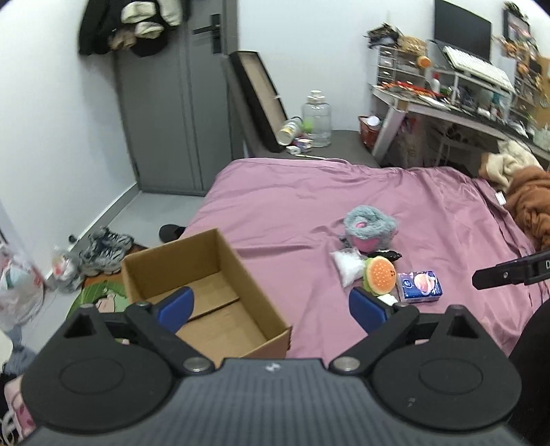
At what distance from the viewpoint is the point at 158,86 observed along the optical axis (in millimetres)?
1147

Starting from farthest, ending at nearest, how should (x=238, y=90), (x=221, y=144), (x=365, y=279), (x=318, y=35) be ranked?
(x=221, y=144) > (x=318, y=35) > (x=238, y=90) > (x=365, y=279)

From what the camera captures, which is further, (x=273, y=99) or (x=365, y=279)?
(x=273, y=99)

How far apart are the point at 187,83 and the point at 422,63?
1114 mm

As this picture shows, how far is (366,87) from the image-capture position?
1.007m

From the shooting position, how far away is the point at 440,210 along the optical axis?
0.517m

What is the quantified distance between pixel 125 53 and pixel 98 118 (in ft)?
1.362

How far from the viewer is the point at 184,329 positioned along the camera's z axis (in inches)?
13.30

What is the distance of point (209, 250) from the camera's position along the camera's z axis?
15.42 inches

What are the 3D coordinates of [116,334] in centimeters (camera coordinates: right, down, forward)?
(-5.9, 4.0, 7.9)

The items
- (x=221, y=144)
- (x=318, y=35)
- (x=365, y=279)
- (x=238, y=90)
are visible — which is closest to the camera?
(x=365, y=279)

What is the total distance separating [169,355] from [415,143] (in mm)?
1169

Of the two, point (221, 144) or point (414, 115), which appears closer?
point (414, 115)

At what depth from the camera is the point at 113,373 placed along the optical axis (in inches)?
1.89

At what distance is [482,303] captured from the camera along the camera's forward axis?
32.8 centimetres

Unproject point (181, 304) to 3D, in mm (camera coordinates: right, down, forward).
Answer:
(-46, 39, 121)

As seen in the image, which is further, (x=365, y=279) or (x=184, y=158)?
(x=184, y=158)

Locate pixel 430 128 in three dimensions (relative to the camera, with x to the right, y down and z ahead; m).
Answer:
(0.728, -0.462, 0.948)

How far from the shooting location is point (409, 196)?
0.592m

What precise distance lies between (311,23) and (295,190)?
0.868 m

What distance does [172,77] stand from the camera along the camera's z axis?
1111 millimetres

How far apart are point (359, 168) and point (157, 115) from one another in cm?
116.4

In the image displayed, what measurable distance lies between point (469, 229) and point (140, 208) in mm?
1621
